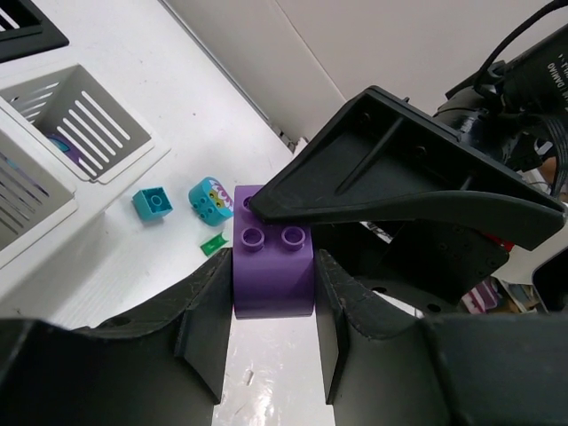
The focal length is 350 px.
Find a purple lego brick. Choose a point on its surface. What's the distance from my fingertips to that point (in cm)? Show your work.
Where the fingertips would meet: pixel (272, 255), depth ≈ 14.9 cm
Purple lego brick: pixel (272, 255), depth ≈ 13.4 cm
Ahead = object depth - fingertip depth = 13.4 - 14.9 = -1.5 cm
Right of the fingertips ≈ 0.1 cm
Down from the fingertips ≈ -0.2 cm
Total distance = √(ahead² + right² + down²) = √((-1.5)² + 0.1² + (-0.2)²) = 1.5 cm
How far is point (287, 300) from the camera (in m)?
0.13
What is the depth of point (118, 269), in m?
0.35
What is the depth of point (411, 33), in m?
0.66
